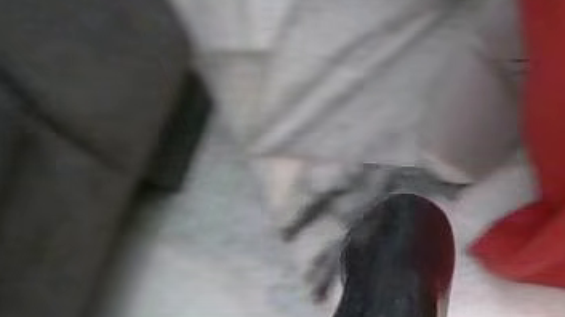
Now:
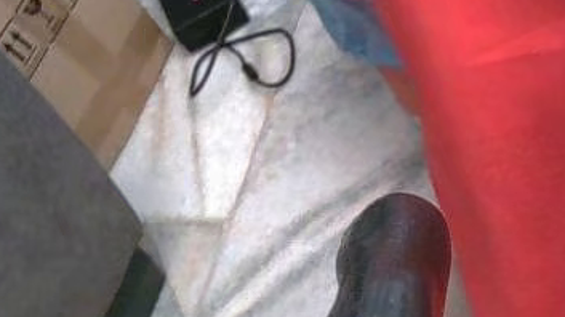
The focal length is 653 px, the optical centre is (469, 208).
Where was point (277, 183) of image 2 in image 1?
[320, 16]
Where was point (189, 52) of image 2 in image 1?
out of view
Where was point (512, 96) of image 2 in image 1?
out of view
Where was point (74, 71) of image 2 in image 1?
out of view
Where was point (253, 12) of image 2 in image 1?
out of view
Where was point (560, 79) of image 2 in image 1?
out of view
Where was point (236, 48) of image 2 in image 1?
out of view
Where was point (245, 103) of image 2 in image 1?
out of view
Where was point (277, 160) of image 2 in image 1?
out of view
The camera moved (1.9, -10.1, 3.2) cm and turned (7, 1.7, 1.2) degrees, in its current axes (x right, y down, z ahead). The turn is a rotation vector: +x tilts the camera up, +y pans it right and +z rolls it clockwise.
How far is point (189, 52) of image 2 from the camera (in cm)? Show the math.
Match in image 1: out of view, so can't triangulate
Depth by eye ≈ 88.7 cm
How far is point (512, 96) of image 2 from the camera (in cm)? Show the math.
Match in image 1: out of view, so can't triangulate
Depth by eye ≈ 23.2 cm
